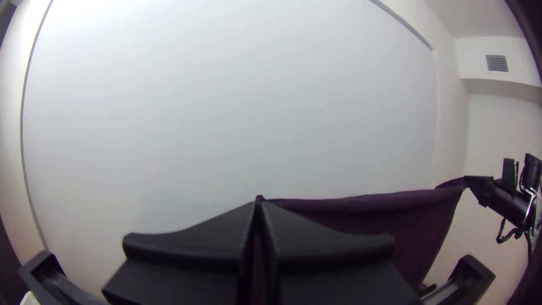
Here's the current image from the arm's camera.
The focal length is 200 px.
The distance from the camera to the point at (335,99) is 14.7 cm.
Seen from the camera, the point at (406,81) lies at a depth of 16.2 cm.
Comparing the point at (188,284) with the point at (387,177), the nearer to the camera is the point at (188,284).
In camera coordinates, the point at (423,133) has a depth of 15.6 cm.
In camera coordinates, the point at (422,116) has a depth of 15.8 cm.
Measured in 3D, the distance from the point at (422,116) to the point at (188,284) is 24.7 cm.
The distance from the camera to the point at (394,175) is 14.7 cm.
